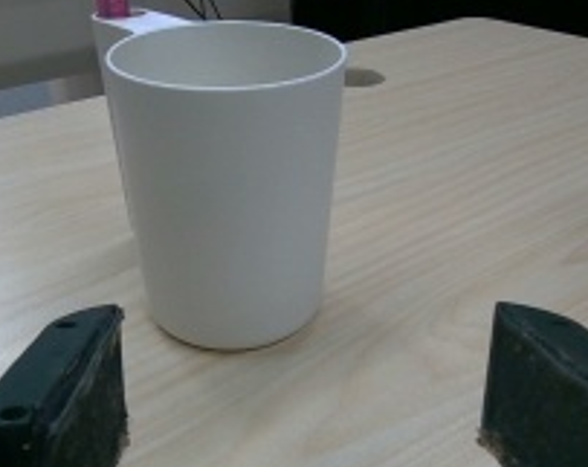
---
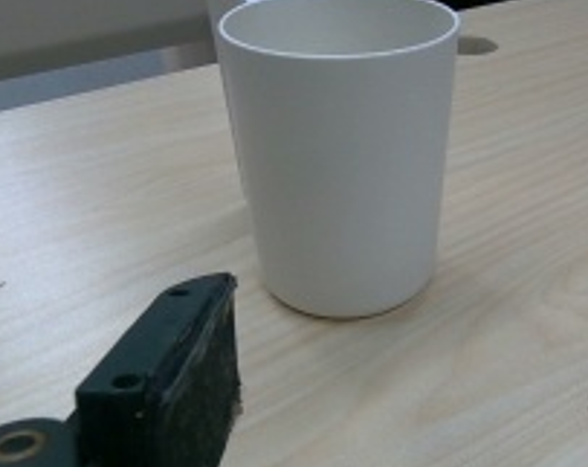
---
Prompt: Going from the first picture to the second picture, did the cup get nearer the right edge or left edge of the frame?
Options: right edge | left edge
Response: right edge

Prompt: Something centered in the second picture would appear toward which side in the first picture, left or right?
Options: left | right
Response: left

